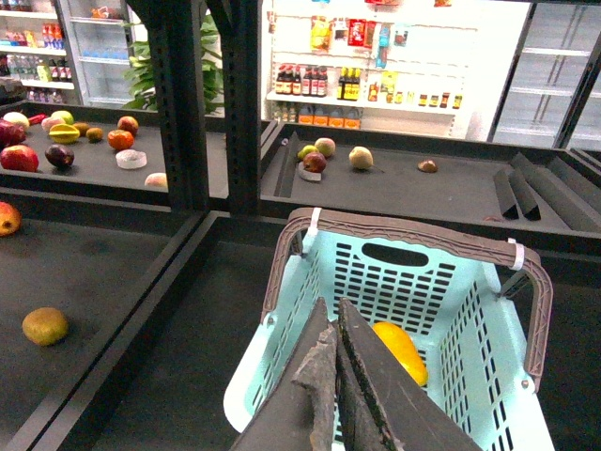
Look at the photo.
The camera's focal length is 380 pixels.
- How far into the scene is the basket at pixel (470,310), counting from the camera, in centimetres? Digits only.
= 55.2
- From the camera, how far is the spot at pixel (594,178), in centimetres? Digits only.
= 125.4
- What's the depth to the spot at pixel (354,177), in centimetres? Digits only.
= 134.1
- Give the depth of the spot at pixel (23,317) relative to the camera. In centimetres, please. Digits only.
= 67.5
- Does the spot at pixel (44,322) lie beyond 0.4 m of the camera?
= yes
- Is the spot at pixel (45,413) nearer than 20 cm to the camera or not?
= no
